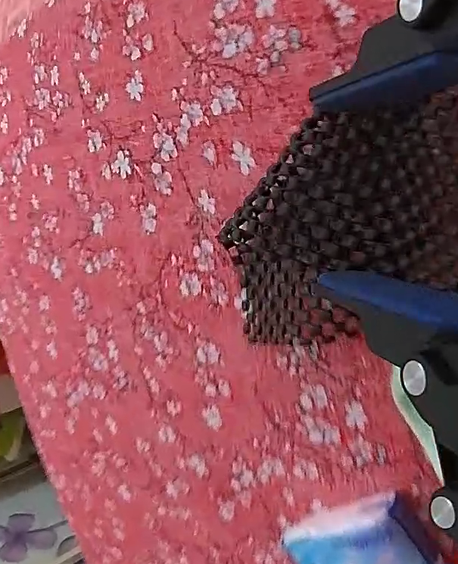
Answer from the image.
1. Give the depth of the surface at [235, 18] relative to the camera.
140 mm
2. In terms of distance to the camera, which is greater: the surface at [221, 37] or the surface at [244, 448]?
the surface at [244, 448]
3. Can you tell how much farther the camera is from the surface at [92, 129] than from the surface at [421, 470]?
57 mm
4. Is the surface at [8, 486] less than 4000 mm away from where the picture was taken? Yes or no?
yes
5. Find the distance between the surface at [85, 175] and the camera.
212 mm
